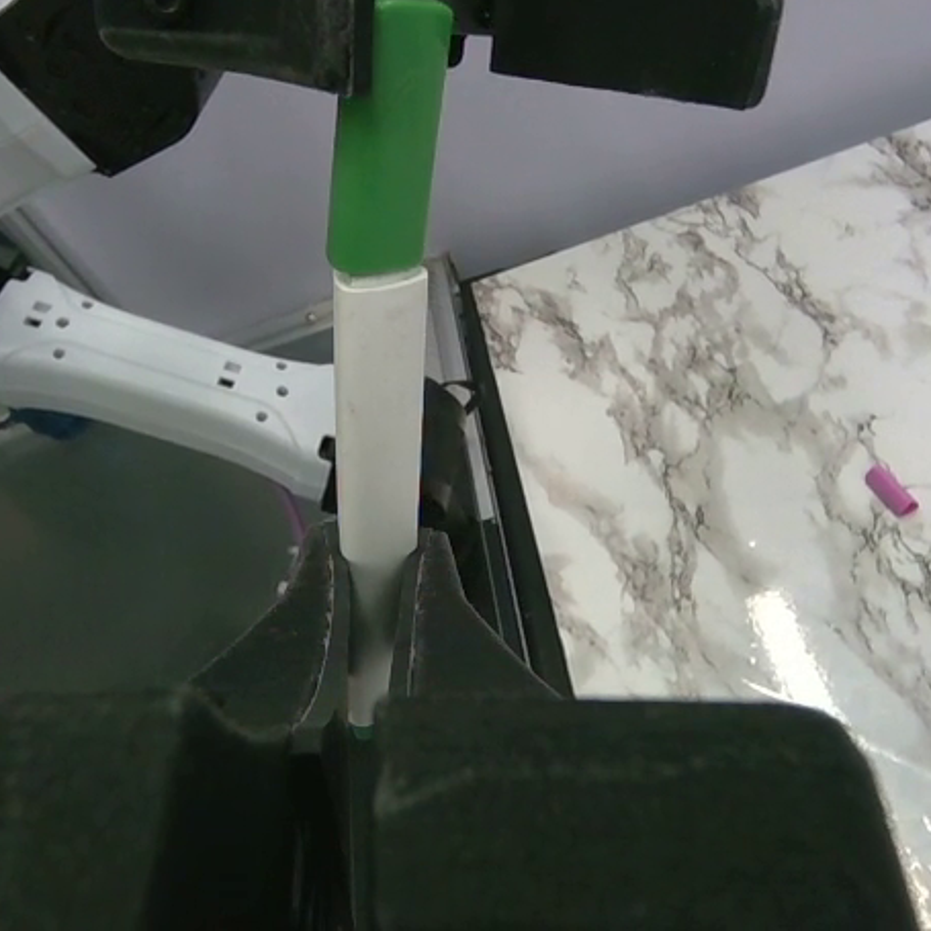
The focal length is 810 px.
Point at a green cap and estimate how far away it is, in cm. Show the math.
Position in the image: (385, 142)
Edges: (338, 129), (436, 141)
Apparent size = √((436 - 338)² + (141 - 129)²) = 99 px
True size ≈ 1.1 cm
Depth = focal length × true size / apparent size = 810 × 1.1 / 99 = 9.0 cm
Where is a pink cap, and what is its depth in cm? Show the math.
Position in the image: (880, 481)
Edges: (870, 469), (908, 512)
Apparent size = √((908 - 870)² + (512 - 469)²) = 57 px
True size ≈ 3.1 cm
Depth = focal length × true size / apparent size = 810 × 3.1 / 57 = 44.1 cm
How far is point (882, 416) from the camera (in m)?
0.486
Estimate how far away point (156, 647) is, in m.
0.574
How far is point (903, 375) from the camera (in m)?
0.497
